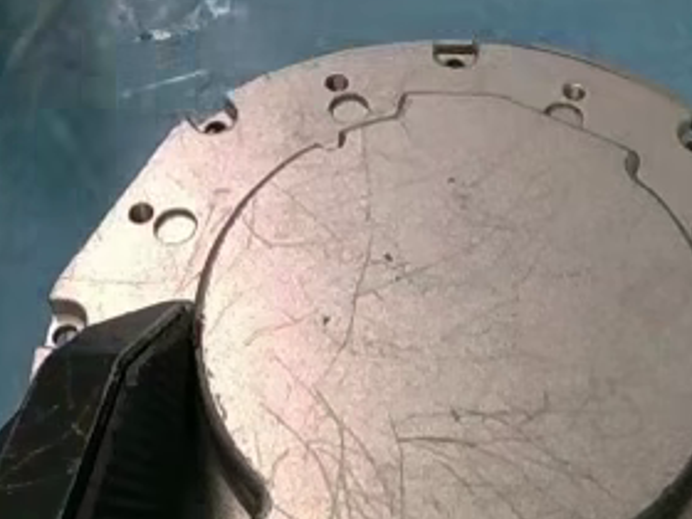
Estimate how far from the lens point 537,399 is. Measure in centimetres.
9.1
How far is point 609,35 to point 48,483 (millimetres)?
152
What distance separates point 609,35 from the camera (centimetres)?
18.9
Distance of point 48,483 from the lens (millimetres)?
69
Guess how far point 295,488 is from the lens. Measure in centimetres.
8.7
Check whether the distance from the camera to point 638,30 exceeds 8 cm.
yes
